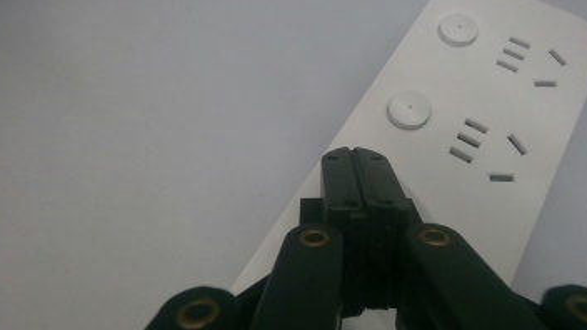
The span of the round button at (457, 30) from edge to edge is 1.5 centimeters.
